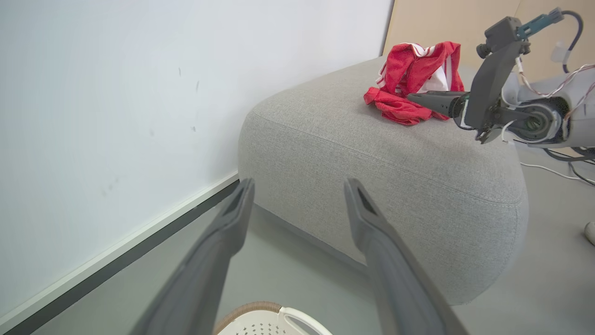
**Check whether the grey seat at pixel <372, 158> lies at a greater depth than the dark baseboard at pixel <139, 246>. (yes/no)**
No

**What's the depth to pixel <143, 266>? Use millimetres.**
492 mm

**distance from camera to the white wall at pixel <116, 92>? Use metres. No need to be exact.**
0.36 m

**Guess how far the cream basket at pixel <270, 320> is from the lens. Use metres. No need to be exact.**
0.34 m

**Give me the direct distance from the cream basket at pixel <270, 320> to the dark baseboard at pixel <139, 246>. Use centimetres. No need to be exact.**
36 cm

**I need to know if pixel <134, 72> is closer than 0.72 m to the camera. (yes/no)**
Yes

